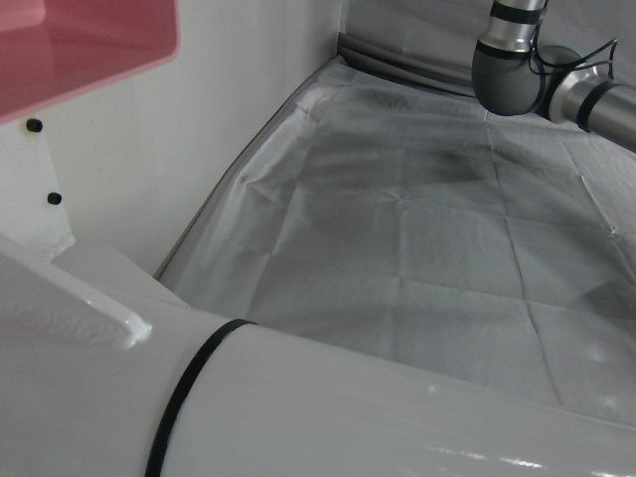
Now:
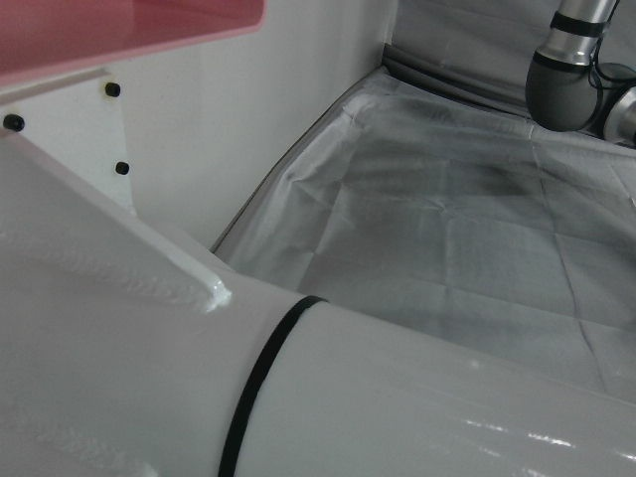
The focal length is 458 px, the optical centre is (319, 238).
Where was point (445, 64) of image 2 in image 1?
[400, 50]
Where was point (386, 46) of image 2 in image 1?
[340, 35]
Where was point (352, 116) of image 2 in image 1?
[306, 111]
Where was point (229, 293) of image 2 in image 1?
[148, 327]
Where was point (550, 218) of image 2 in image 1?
[501, 201]
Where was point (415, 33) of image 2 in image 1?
[369, 20]
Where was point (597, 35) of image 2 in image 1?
[535, 22]
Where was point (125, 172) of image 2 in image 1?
[58, 202]
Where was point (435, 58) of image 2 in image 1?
[390, 44]
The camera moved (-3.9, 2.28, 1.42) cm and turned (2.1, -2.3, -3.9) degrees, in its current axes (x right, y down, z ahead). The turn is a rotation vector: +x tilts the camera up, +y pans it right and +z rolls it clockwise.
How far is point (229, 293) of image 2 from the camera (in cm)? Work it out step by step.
In image 1: (148, 327)
Lens distortion: small
With the camera's turn undone = (148, 327) rotated by (-2.1, 2.3, 3.9) degrees = (161, 332)
Parallax in x = 161 - 229 = -68 px
Pixels from centre = 161 - 319 = -158 px
Depth = (focal length × move right - pixels from centre × move ahead) / parallax = (458 × (-3.9) - (-158) × 1.42) / (-68) = (-1786.2 - (-224.36)) / (-68) = -1561.84 / (-68) = 23.0 cm
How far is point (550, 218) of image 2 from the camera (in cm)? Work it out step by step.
In image 1: (501, 201)
Lens distortion: small
With the camera's turn undone = (501, 201) rotated by (-2.1, 2.3, 3.9) degrees = (524, 231)
Parallax in x = 524 - 550 = -26 px
Pixels from centre = 524 - 319 = 205 px
Depth = (focal length × move right - pixels from centre × move ahead) / parallax = (458 × (-3.9) - 205 × 1.42) / (-26) = (-1786.2 - 291.1) / (-26) = -2077.3 / (-26) = 79.9 cm
